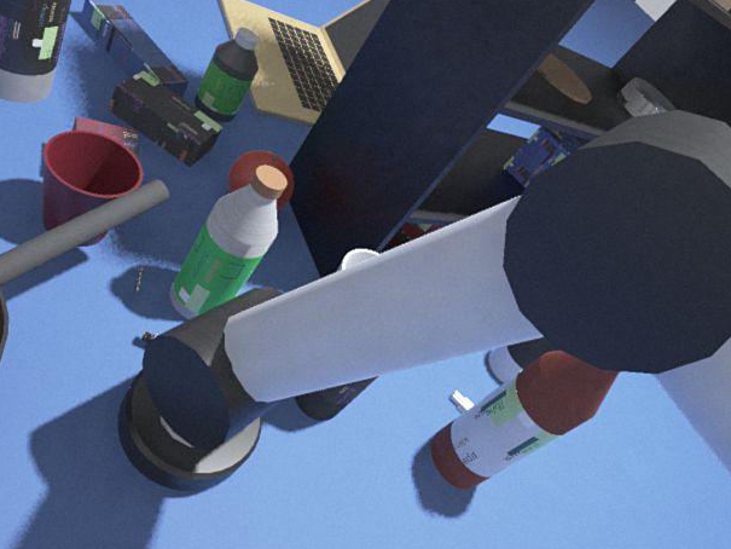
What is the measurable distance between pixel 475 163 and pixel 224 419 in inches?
21.81

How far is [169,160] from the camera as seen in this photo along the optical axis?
760 millimetres

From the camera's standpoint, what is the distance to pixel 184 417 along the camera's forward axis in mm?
452

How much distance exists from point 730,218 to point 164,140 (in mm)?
692

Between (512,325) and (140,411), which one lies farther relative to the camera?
(140,411)

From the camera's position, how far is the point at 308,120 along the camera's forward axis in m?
0.976

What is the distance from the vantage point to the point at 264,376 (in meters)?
0.407

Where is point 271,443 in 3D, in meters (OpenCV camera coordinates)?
(-0.095, 0.169, 0.590)

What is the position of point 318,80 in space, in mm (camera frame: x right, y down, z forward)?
(-87, -356, 1076)

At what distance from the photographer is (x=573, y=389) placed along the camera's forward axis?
1.835 ft

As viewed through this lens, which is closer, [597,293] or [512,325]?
[597,293]

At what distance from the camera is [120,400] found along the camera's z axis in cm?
53.5

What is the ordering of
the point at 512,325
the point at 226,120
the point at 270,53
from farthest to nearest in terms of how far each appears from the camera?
the point at 270,53
the point at 226,120
the point at 512,325

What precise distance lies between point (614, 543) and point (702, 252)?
686 mm

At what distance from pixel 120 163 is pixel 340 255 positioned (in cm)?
27.5

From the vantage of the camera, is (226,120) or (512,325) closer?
(512,325)

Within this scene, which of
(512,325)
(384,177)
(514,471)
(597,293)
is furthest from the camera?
(514,471)

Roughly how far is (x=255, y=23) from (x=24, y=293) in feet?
2.391

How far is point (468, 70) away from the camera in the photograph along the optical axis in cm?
58.1

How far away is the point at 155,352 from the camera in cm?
44.4

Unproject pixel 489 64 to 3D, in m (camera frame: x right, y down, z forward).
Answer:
(0.119, -0.200, 0.560)

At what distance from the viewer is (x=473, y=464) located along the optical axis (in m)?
0.649

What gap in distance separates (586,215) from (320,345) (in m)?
0.186
